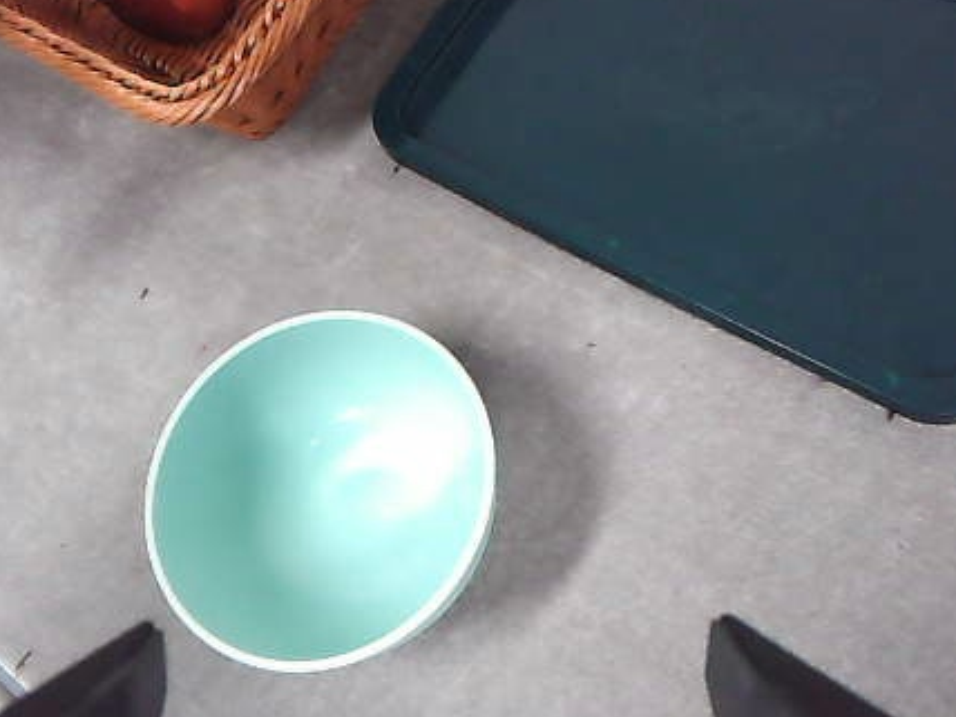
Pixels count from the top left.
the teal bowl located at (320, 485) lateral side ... Left.
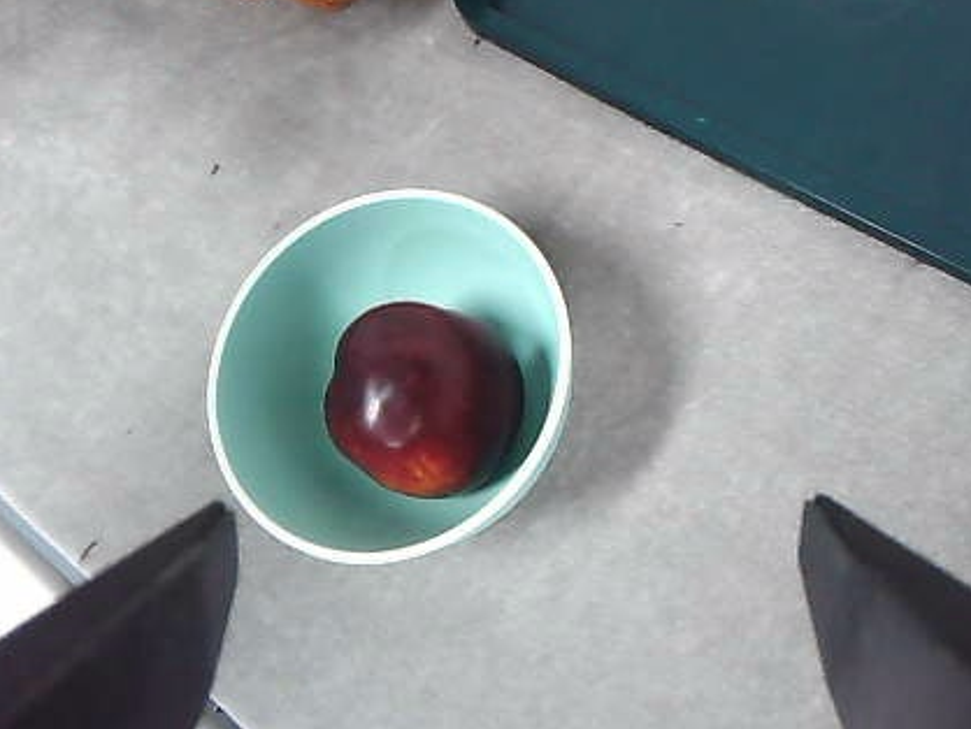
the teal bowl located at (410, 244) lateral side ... Left.
